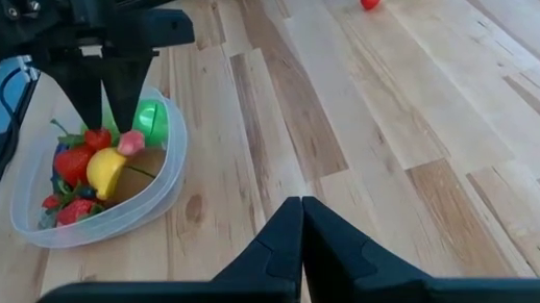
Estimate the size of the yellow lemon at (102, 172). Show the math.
Actual span ≈ 4.3 cm
Opposite edges: (95, 189), (113, 148)
Span in pixels = sqrt((113 - 95)^2 + (189 - 148)^2) = 45 px
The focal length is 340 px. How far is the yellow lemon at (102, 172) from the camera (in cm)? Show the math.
Distance from the camera = focal length * actual span / span in pixels = 340 * 4.3 / 45 = 32.5 cm
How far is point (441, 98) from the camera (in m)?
0.347
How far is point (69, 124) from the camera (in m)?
0.390
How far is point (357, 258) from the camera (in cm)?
6.6
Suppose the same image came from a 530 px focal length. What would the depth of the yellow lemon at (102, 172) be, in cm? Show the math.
Distance from the camera = focal length * actual span / span in pixels = 530 * 4.3 / 45 = 50.6 cm
